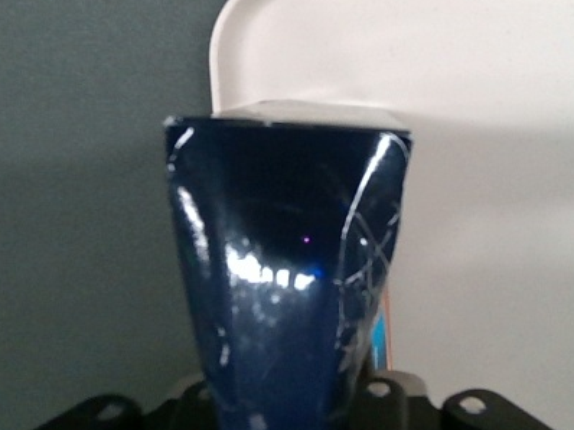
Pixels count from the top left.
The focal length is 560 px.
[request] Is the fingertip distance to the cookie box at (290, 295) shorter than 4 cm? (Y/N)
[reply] N
